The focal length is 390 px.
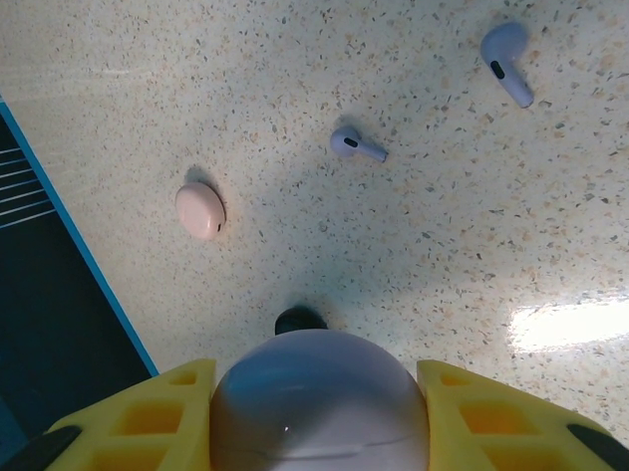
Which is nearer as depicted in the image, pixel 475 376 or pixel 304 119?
pixel 475 376

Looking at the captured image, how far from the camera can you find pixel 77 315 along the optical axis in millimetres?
616

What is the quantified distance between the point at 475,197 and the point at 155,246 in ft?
1.17

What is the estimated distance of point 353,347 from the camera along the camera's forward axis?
7.8 centimetres

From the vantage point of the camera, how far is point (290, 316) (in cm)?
29.6

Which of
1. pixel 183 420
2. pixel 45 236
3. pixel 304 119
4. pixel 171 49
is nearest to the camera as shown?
pixel 183 420

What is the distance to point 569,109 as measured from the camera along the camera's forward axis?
152 mm

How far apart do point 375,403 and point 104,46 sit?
391 mm

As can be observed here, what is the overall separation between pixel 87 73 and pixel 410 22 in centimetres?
34.1

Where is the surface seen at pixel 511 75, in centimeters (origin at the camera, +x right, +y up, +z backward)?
(7.7, 6.3, -15.1)

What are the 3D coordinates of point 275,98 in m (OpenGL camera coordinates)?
(-0.024, 0.086, -0.244)

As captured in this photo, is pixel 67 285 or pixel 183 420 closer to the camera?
pixel 183 420

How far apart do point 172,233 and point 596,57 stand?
0.36 metres

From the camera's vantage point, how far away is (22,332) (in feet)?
1.85

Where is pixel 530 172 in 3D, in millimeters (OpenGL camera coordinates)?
(95, 27, -169)

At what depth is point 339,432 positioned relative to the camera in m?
0.07

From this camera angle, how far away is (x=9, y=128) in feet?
2.05

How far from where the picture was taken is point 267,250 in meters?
0.31

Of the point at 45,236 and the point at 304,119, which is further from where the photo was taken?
the point at 45,236

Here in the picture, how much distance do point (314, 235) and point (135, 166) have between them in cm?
22.8

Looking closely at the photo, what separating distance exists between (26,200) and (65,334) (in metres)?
0.22

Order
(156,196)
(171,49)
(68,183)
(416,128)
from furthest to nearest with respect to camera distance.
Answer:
(68,183) → (156,196) → (171,49) → (416,128)

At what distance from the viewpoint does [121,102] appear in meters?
0.36
